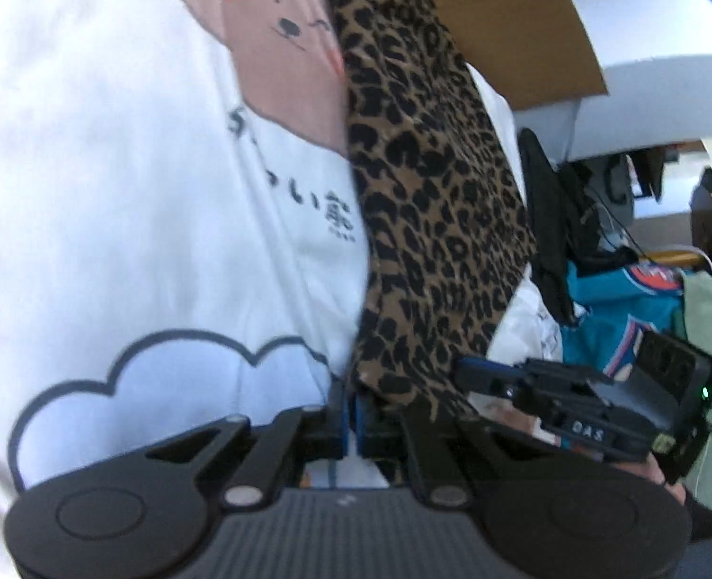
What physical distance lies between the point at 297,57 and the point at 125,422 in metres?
0.198

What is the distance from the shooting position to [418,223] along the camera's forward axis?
227 mm

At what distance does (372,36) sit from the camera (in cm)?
18.6

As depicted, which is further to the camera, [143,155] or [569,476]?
[143,155]

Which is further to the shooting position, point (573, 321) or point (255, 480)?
point (573, 321)

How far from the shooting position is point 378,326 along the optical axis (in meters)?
0.182

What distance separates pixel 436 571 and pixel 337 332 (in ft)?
0.438

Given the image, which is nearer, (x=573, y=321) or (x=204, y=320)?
(x=204, y=320)

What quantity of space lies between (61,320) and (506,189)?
0.420 m

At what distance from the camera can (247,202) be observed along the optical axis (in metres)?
0.140

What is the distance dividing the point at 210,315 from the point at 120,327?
36 millimetres

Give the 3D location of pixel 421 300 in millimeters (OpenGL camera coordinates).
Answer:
(39, -7, -211)

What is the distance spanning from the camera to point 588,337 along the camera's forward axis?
58.4 centimetres

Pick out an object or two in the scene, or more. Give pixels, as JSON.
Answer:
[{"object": "pale green cloth", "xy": [710, 326]}]

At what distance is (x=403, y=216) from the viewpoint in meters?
0.214

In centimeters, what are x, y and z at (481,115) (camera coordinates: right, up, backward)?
(14.2, 19.9, -35.0)

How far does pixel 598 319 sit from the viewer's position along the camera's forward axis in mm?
576

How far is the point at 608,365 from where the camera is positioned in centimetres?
53.5
